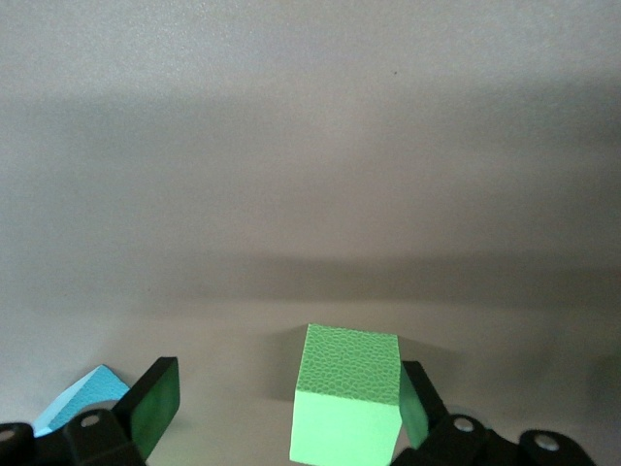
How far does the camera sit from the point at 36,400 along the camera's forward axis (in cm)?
32.6

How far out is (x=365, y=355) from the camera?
234 mm

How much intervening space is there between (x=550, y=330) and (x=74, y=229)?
0.316m

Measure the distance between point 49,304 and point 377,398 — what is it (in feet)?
0.813

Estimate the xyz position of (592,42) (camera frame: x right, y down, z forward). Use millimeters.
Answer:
(128, -90, 172)

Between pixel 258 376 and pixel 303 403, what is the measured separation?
3.28 inches

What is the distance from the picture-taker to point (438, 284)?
0.232 metres

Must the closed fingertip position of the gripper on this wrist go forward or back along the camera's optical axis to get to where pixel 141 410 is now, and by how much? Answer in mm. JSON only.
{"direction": "back", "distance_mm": 46}

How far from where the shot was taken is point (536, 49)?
17.5 centimetres

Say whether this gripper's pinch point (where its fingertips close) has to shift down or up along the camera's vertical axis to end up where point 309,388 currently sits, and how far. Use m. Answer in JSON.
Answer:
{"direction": "down", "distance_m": 0.022}

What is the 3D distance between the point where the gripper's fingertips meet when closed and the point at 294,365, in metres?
0.113

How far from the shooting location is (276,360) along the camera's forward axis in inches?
10.76

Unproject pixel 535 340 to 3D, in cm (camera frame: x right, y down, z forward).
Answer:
(14.2, 6.6, 24.0)

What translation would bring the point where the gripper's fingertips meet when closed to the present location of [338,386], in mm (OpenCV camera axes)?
(24, 21, 46)

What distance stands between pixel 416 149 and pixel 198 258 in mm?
151

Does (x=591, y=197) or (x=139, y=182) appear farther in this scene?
(x=139, y=182)

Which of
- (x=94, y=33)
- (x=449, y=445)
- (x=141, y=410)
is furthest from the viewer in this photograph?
(x=94, y=33)

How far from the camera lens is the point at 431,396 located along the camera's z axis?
4.74 inches

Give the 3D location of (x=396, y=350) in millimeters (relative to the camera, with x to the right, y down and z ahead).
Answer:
(53, 73, 240)

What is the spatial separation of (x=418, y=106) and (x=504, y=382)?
19.4 centimetres

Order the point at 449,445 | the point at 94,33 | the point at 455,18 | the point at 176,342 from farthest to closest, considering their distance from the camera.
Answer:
the point at 176,342, the point at 94,33, the point at 455,18, the point at 449,445

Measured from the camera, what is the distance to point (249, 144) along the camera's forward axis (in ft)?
0.691

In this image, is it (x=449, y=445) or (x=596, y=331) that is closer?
(x=449, y=445)

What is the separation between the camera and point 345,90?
0.634 ft

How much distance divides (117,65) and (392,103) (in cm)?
14.9

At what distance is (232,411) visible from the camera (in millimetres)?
301

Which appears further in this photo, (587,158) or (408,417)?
(587,158)
